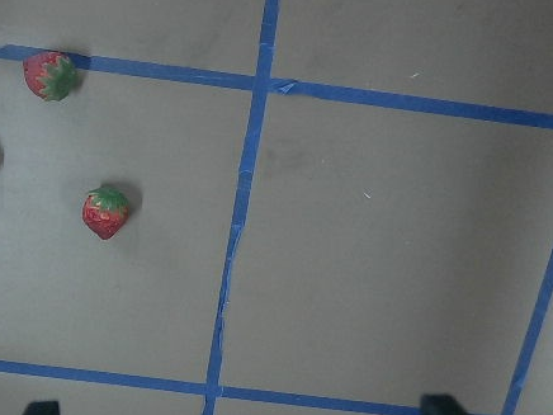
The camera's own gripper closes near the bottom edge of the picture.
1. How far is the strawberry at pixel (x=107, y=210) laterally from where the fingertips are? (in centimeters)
7.1 to the left
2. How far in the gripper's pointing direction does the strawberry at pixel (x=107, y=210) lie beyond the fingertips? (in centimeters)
23.5
